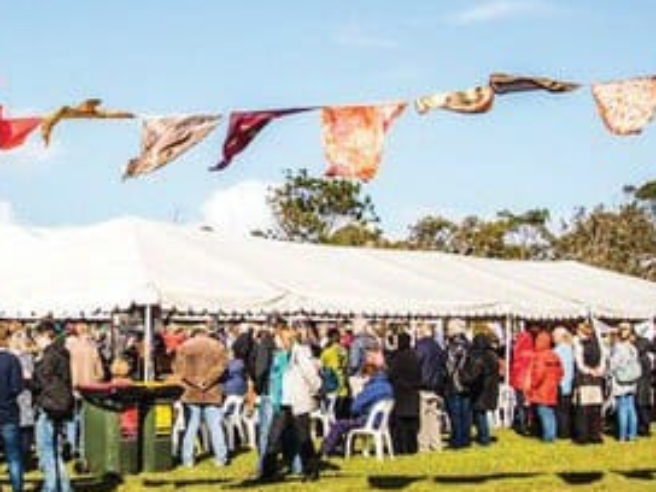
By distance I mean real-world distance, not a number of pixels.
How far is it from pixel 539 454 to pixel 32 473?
7178mm

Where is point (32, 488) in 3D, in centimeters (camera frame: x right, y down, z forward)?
(-306, 253, 1147)

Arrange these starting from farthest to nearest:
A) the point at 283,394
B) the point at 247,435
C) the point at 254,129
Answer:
1. the point at 247,435
2. the point at 283,394
3. the point at 254,129

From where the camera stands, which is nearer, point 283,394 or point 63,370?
point 63,370

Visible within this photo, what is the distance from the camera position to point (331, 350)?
17.6m

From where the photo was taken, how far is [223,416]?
48.1 ft

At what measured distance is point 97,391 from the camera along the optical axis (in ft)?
41.3

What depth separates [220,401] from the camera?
45.9 ft

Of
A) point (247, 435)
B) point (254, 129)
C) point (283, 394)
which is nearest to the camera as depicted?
point (254, 129)

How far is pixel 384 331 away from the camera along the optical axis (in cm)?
2323

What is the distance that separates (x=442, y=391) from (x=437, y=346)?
0.84 m

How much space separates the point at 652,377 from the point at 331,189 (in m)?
28.9

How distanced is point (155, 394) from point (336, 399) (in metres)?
5.20

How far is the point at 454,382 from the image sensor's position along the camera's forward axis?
1752 centimetres

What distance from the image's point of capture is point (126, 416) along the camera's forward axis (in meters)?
12.7

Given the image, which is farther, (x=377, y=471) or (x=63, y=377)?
(x=377, y=471)

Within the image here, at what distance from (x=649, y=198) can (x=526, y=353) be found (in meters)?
49.9

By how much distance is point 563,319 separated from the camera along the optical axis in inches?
1071

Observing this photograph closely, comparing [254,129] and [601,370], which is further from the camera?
[601,370]

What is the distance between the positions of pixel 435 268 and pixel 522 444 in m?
10.1

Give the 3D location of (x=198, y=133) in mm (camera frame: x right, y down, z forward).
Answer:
(-1146, -993, 9946)

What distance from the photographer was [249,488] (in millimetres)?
12153

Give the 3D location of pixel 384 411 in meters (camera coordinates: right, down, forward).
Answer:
(0.69, 2.23, 15.90)
